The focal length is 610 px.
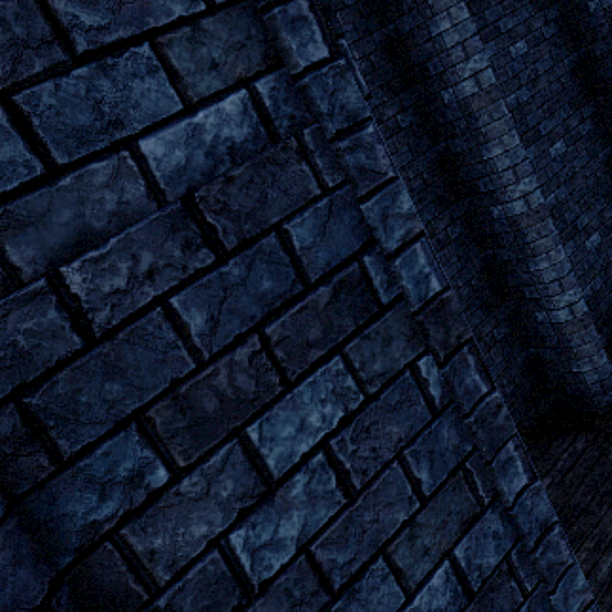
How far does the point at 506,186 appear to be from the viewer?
23.9 feet

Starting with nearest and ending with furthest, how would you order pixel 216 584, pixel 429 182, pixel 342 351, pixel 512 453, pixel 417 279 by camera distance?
1. pixel 216 584
2. pixel 342 351
3. pixel 417 279
4. pixel 512 453
5. pixel 429 182

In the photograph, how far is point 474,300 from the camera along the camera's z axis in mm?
7885

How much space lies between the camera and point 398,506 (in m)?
1.77

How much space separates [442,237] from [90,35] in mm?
6633

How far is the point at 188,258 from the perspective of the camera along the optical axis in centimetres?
143

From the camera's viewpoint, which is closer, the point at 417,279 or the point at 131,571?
the point at 131,571

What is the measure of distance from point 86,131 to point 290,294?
2.08 feet

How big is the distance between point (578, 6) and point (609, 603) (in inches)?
307

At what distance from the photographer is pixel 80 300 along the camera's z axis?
4.23 feet

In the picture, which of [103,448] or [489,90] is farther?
[489,90]

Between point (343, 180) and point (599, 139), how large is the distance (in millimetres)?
9201

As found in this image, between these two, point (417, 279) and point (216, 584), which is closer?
point (216, 584)

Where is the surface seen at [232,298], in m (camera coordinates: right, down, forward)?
(-0.19, -0.02, 1.50)

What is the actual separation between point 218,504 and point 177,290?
528mm

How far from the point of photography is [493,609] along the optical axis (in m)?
1.97

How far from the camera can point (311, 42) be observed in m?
1.66

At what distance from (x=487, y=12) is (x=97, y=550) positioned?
8.70 m

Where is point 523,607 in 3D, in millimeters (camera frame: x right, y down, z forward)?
(713, 1000, 2054)

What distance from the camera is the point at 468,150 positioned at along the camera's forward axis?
7358 millimetres

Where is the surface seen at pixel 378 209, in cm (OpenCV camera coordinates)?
(20, -28, 176)

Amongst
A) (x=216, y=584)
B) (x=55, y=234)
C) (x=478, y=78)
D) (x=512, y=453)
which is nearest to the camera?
(x=55, y=234)

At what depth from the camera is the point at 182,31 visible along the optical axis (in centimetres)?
146
